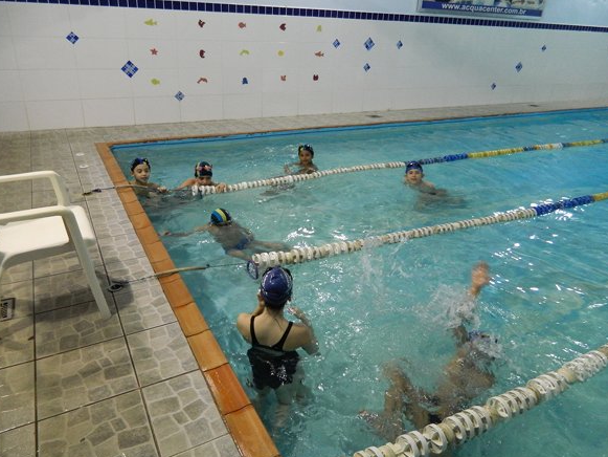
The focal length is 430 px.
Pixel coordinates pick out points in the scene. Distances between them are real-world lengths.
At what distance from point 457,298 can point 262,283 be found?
2.15 meters

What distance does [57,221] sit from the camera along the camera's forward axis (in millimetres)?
2789

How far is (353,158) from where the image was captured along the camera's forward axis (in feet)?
24.1

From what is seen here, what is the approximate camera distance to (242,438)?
1.95m

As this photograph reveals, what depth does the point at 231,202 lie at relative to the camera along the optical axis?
17.4 feet

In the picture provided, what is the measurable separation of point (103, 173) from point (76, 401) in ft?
12.3

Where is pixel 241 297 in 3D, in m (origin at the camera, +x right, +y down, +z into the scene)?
(-0.54, 0.59, 3.64)

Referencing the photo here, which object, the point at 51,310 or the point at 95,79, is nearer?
the point at 51,310

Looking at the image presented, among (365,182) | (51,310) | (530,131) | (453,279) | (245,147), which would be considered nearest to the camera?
(51,310)

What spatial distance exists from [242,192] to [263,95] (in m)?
3.69

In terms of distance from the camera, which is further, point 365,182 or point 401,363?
point 365,182

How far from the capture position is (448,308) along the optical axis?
12.0 feet

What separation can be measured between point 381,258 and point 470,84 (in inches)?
337

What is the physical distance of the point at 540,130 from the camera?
9941 mm

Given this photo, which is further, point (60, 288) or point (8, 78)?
point (8, 78)

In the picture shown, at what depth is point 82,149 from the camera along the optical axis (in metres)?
6.13

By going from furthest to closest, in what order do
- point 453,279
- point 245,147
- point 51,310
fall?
1. point 245,147
2. point 453,279
3. point 51,310

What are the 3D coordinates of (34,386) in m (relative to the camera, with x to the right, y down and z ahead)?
(-1.37, 0.80, 2.16)

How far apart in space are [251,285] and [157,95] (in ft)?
17.2

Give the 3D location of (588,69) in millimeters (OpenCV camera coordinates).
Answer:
(8368, -4662, 12601)

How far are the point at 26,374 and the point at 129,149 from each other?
5.05 m

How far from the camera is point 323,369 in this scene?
9.62 ft

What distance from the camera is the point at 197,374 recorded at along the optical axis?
2.29 metres
